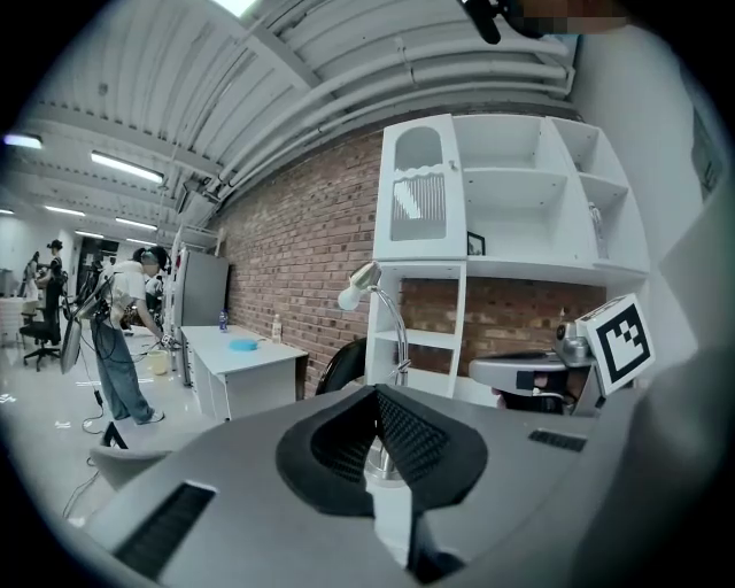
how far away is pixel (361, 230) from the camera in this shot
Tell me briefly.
From the lens, pixel (361, 230) is about 978 mm away.
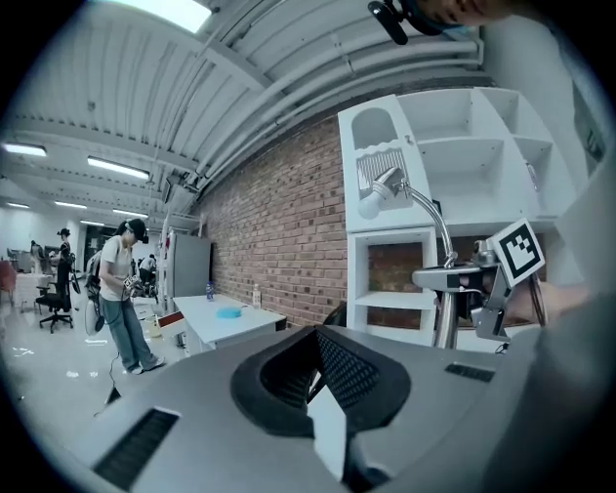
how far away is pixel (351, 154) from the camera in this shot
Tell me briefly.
From the lens, pixel (351, 154) is about 538 mm away.
